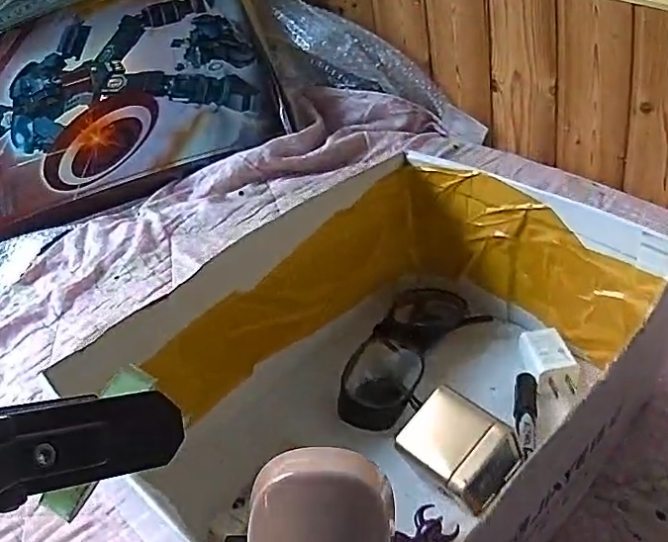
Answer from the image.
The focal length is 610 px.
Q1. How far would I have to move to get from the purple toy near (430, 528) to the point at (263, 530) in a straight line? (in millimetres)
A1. Roughly 242 mm.

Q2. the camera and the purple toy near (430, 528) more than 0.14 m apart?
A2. yep

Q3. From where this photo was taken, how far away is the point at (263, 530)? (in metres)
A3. 0.090 m.

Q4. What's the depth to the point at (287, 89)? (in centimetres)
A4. It's 77.4 cm away.

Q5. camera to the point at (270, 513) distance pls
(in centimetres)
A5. About 9.0 cm.

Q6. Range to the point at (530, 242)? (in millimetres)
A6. 408 mm from the camera.

